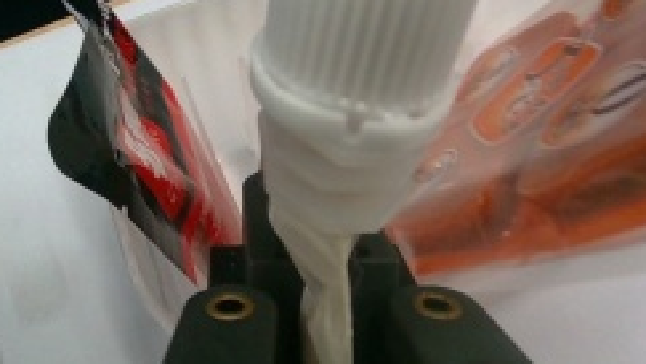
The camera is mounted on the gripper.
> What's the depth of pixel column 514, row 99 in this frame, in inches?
Approximately 9.2in
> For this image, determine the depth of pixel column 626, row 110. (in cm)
Approximately 16.3cm
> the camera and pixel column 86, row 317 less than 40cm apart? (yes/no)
Yes
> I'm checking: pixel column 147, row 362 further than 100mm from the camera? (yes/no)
Yes
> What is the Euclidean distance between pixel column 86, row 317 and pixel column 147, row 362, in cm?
Approximately 3.8cm
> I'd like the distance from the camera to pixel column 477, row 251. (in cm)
Approximately 20.7cm
